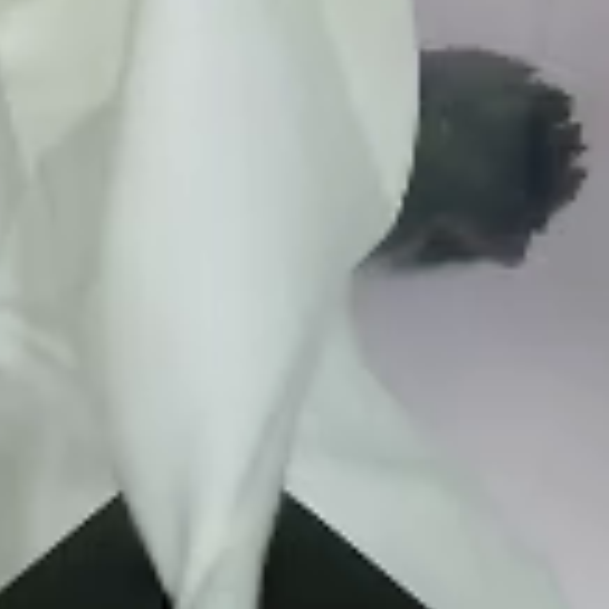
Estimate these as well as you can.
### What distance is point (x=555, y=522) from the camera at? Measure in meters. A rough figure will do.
0.43 m.

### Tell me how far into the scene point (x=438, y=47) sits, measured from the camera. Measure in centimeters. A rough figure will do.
57 cm.

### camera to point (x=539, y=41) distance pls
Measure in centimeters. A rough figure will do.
57 cm.

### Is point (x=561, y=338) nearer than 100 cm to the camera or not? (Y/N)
Y.

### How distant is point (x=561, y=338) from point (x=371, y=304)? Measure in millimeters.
70 mm.

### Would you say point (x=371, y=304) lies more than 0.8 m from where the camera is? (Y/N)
N.

